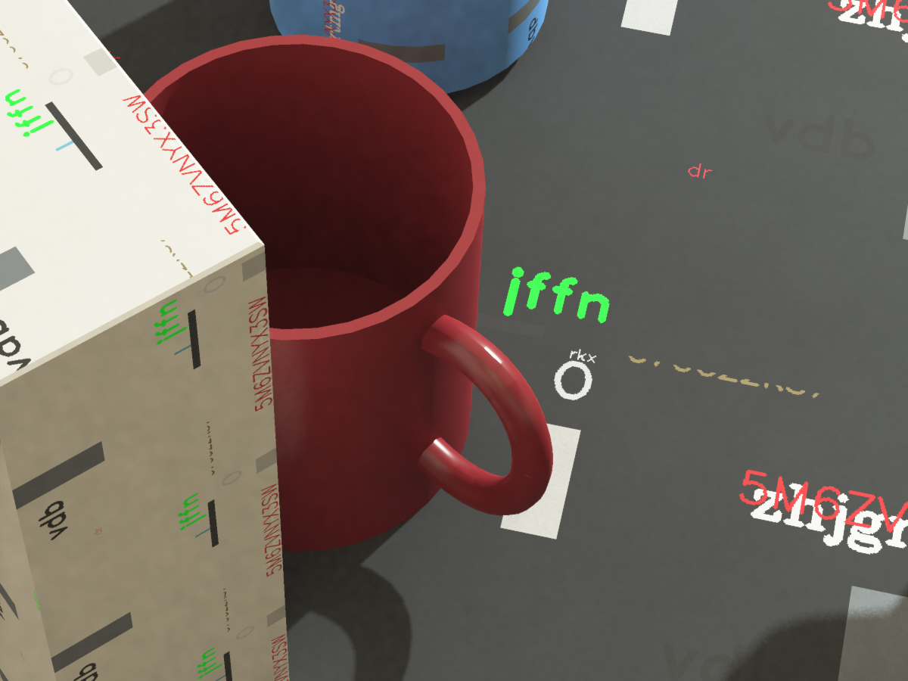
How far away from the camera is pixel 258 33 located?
0.746m

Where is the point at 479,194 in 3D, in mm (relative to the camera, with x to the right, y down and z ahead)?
(6, -35, 591)

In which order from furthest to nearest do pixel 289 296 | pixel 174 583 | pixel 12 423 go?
pixel 289 296 > pixel 174 583 > pixel 12 423

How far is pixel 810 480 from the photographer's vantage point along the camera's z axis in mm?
665

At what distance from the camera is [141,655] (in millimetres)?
556

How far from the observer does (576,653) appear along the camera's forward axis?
24.98 inches

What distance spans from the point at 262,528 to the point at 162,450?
2.25 inches

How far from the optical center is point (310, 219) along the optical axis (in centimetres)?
67.6

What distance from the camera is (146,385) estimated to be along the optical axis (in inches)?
18.65

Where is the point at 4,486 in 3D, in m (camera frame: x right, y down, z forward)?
(-0.086, 0.028, 0.477)

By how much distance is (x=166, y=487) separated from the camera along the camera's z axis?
507 millimetres

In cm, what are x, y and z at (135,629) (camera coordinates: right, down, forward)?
(-7.0, 6.3, 54.5)

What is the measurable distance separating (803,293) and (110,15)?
0.224m

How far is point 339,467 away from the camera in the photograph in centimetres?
61.6

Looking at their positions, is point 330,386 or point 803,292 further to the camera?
point 803,292

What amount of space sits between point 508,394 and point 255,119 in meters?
0.110

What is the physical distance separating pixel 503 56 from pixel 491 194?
4.3 centimetres

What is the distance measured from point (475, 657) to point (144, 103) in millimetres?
209

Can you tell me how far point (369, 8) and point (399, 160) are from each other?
73mm

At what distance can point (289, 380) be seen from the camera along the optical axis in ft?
1.904

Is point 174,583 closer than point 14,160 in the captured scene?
No

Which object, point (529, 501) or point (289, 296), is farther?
point (289, 296)

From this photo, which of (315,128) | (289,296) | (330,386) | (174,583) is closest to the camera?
(174,583)
